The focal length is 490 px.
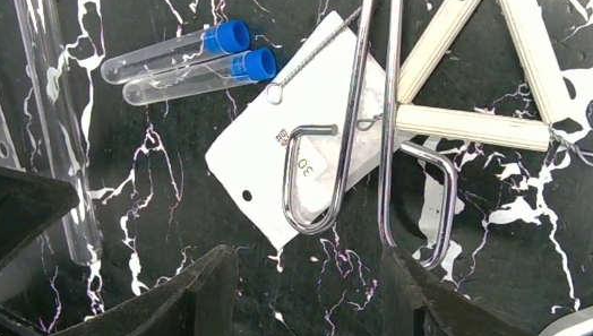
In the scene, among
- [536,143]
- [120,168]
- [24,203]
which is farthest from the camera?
[120,168]

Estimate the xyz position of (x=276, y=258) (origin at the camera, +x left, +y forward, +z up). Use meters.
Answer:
(0.010, 0.244, -0.045)

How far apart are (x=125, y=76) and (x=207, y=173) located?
0.202ft

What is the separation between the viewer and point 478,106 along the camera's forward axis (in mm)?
182

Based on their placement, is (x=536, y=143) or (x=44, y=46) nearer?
(x=536, y=143)

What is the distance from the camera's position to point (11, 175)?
0.745 ft

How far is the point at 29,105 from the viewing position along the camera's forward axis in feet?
0.979

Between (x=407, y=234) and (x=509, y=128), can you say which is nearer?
(x=509, y=128)

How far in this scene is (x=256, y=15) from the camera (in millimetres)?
215

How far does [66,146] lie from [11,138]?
0.146ft

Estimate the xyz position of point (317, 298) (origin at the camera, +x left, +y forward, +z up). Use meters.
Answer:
(-0.011, 0.239, -0.064)

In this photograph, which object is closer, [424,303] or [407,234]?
[424,303]

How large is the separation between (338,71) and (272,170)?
0.182 feet

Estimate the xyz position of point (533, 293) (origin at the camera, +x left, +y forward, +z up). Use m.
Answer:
(-0.096, 0.188, -0.051)

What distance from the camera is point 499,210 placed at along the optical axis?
18.7 centimetres

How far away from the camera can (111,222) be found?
29.4 cm

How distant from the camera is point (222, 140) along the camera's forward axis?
0.238 meters

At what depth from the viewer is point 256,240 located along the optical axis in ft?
0.811

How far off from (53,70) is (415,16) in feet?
0.662

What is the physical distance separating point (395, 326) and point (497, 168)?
9.7cm

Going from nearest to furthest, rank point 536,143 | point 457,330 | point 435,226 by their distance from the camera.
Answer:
1. point 457,330
2. point 536,143
3. point 435,226

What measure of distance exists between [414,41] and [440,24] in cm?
1.6

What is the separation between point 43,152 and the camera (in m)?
0.304
